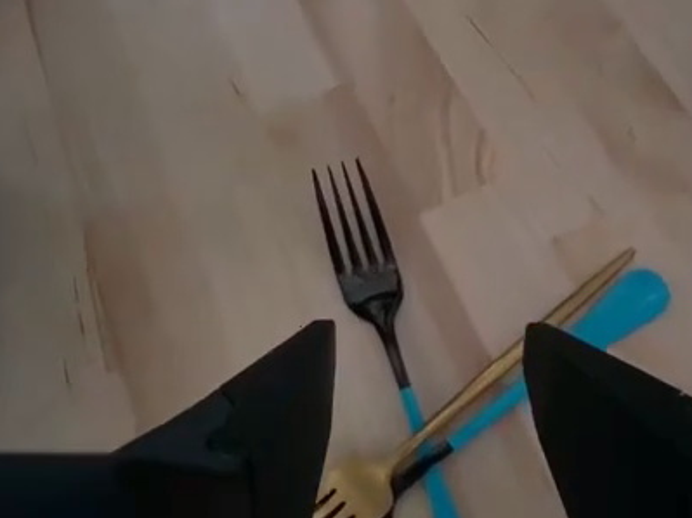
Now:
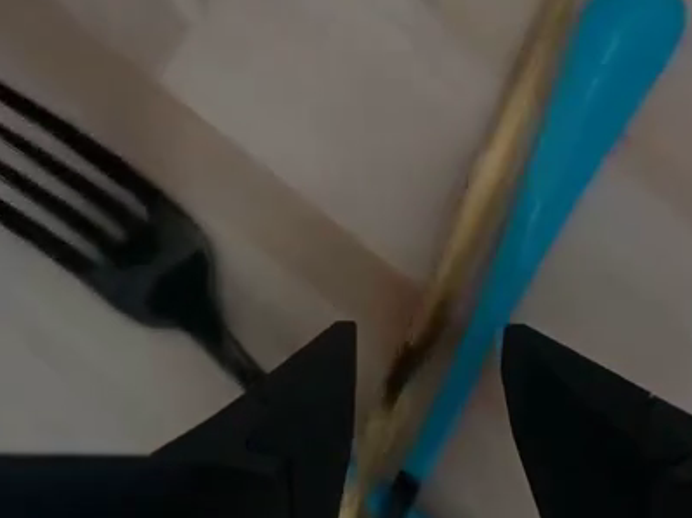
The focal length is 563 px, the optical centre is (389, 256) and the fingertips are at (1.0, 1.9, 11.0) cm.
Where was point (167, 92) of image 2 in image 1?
[421, 224]
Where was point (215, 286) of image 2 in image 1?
[395, 314]
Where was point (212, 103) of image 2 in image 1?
[437, 236]
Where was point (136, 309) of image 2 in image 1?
[353, 306]
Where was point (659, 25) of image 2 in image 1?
[655, 299]
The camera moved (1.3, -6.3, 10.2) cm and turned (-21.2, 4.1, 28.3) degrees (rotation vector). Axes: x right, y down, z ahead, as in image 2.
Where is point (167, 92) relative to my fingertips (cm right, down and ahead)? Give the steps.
Match in image 1: (421, 224)
Lens distortion: small
Corrected for the turn = (421, 224) rotated by (21.2, -4.1, -28.3) degrees = (308, 7)
Shift in x = 308 − 167 = 141 px
Pixels from centre = 308 − 389 = -81 px
Depth = (focal length × move right − pixels from centre × move ahead) ÷ shift = (563 × 1.3 − (-81) × 10.2) ÷ 141 = (731.9 − (-826.2)) ÷ 141 = 1558.1 ÷ 141 = 11.1 cm
Right of the camera = (x − centre x) × depth ÷ focal length = (167 − 389) × 11.1 ÷ 563 = -4.4 cm
Down from the camera = (y − centre y) × depth ÷ focal length = (92 − 256) × 11.1 ÷ 563 = -3.2 cm
From the fingertips = (right, down, depth) − fingertips = (-4.4, -3.2, 11.1) − (1.0, 1.9, 11.0) = (-5.4, -5.1, 0.1) cm
Between the fingers? no
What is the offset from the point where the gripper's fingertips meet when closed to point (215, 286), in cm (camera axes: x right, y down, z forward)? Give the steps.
Match in image 1: (395, 314)
Lens distortion: small
Corrected for the turn = (395, 314) rotated by (21.2, -4.1, -28.3) degrees = (331, 110)
Shift in y = 110 − 286 = -176 px
Pixels from centre = 110 − 256 = -146 px
Depth = (focal length × move down − pixels from centre × move ahead) ÷ shift = (563 × (-6.3) − (-146) × 10.2) ÷ (-176) = (-3546.9 − (-1489.2)) ÷ (-176) = -2057.7 ÷ (-176) = 11.7 cm
Right of the camera = (x − centre x) × depth ÷ focal length = (215 − 389) × 11.7 ÷ 563 = -3.6 cm
Down from the camera = (y − centre y) × depth ÷ focal length = (286 − 256) × 11.7 ÷ 563 = 0.6 cm
From the fingertips = (right, down, depth) − fingertips = (-3.6, 0.6, 11.7) − (1.0, 1.9, 11.0) = (-4.6, -1.3, 0.7) cm
Between the fingers? maybe
